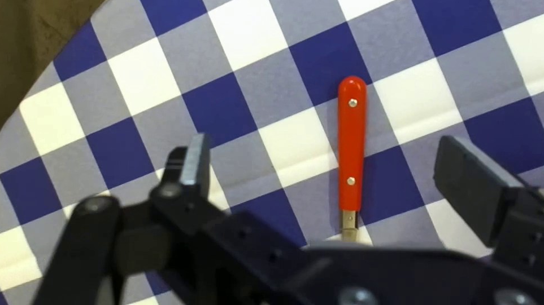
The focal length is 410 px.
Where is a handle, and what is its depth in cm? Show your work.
Position in the image: (352, 88)
Edge pixels: (352, 76), (352, 210)
Apparent span = 210 - 76 = 134 px
Physical span ~ 8.6 cm
Depth = focal length * physical span / apparent span = 410 * 8.6 / 134 = 26.3 cm
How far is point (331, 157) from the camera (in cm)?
27.7
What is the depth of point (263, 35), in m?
0.278
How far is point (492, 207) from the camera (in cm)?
12.6
